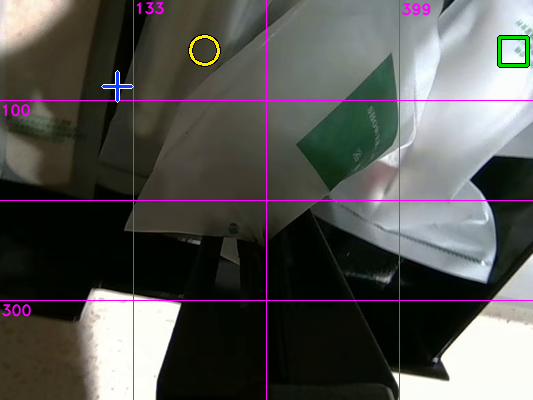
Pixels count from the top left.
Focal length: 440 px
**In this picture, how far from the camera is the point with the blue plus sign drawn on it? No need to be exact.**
13 cm

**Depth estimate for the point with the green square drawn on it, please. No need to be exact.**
12 cm

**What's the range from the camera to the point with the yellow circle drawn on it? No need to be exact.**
12 cm

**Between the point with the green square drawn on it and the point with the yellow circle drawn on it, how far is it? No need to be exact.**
8 cm

